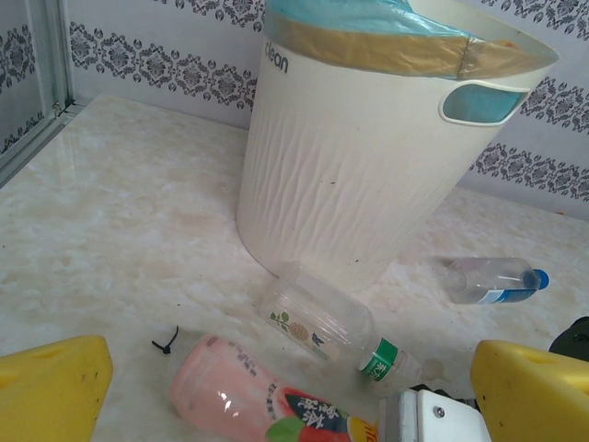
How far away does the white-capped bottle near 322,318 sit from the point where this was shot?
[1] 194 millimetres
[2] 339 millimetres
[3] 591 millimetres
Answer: 2
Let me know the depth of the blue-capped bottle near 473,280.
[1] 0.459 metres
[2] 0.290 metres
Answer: 1
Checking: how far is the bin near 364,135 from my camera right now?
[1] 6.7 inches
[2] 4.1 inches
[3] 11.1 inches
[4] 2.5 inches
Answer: 3
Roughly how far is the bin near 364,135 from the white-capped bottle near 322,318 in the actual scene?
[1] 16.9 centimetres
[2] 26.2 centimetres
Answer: 1
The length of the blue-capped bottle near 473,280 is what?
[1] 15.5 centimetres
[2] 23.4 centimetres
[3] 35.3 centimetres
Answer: 1
